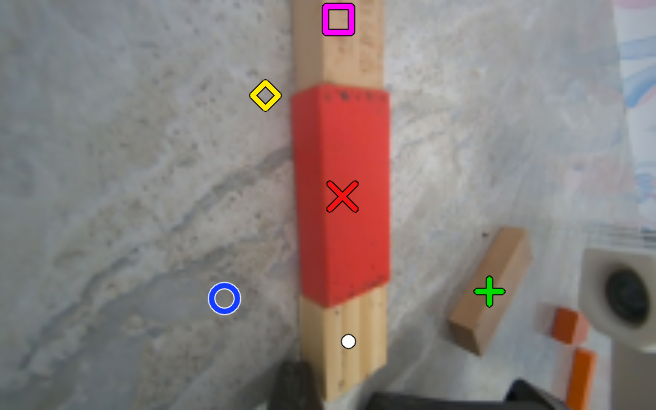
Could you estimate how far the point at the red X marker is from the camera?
~8.1cm.

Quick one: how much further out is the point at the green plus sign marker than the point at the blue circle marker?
~8.7cm.

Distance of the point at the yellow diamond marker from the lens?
~7.9cm.

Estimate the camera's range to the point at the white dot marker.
~9.0cm.

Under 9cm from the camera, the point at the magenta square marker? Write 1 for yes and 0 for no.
1

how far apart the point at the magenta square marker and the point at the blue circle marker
~7.6cm.

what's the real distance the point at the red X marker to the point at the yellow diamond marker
~3.4cm.

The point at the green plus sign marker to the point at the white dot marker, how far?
~10.9cm.

